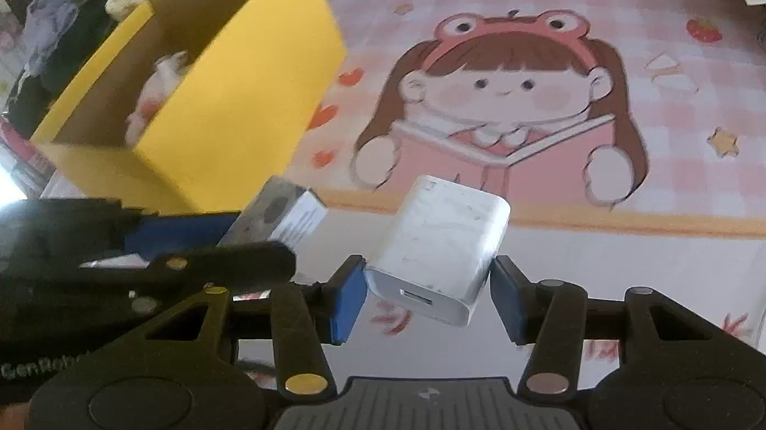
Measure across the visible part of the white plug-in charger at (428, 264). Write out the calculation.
Physical span: about 5.0 cm
Opposite edges: (410, 309), (461, 185)
Span in the image = sqrt((461 - 410)^2 + (309 - 185)^2) = 134 px
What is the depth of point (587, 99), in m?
0.288
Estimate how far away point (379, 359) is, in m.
0.210
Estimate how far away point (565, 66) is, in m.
0.313
